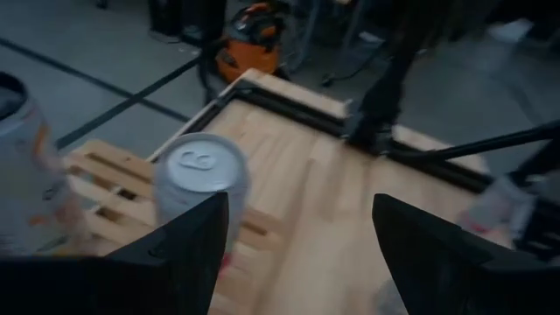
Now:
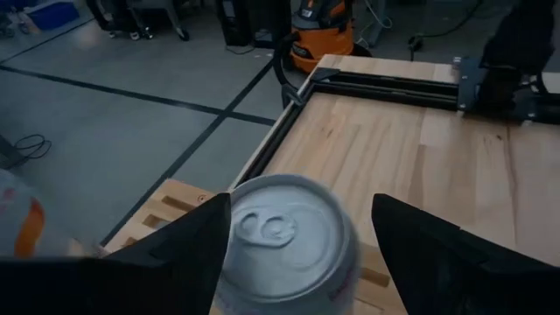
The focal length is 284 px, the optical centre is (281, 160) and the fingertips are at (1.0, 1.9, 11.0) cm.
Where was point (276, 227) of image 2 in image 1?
[205, 160]
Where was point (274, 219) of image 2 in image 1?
[204, 156]
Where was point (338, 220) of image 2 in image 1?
[241, 165]
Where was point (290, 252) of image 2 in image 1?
[210, 173]
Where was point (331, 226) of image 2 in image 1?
[237, 165]
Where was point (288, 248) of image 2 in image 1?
[209, 171]
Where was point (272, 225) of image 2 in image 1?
[202, 159]
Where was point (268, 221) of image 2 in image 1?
[200, 157]
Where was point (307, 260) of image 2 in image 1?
[220, 178]
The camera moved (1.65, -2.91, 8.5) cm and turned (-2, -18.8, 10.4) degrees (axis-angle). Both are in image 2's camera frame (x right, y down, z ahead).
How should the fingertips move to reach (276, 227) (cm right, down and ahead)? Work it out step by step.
In image 1: (205, 160)
Lens distortion: small
Corrected for the turn = (205, 160) rotated by (2, 18.8, -10.4) degrees = (300, 155)
Shift in y = 155 − 227 = -72 px
Pixels from centre = 155 − 160 = -5 px
Depth = (focal length × move down − pixels from centre × move ahead) ÷ shift = (284 × (-2.91) − (-5) × 8.5) ÷ (-72) = (-826.44 − (-42.5)) ÷ (-72) = -783.94 ÷ (-72) = 10.9 cm
Right of the camera = (x − centre x) × depth ÷ focal length = (276 − 281) × 10.9 ÷ 284 = -0.2 cm
Down from the camera = (y − centre y) × depth ÷ focal length = (227 − 160) × 10.9 ÷ 284 = 2.6 cm
Offset = (right, down, depth) − fingertips = (-0.2, 2.6, 10.9) − (1.0, 1.9, 11.0) = (-1.2, 0.7, -0.1) cm
Is that point where the fingertips would close? yes
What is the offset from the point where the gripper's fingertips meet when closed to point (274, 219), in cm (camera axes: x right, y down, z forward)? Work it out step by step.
In image 1: (204, 156)
Lens distortion: small
Corrected for the turn = (204, 156) rotated by (2, 18.8, -10.4) degrees = (298, 152)
Shift in y = 152 − 219 = -67 px
Pixels from centre = 152 − 160 = -8 px
Depth = (focal length × move down − pixels from centre × move ahead) ÷ shift = (284 × (-2.91) − (-8) × 8.5) ÷ (-67) = (-826.44 − (-68)) ÷ (-67) = -758.44 ÷ (-67) = 11.3 cm
Right of the camera = (x − centre x) × depth ÷ focal length = (274 − 281) × 11.3 ÷ 284 = -0.3 cm
Down from the camera = (y − centre y) × depth ÷ focal length = (219 − 160) × 11.3 ÷ 284 = 2.3 cm
Offset = (right, down, depth) − fingertips = (-0.3, 2.3, 11.3) − (1.0, 1.9, 11.0) = (-1.3, 0.4, 0.3) cm
Is that point where the fingertips would close? yes
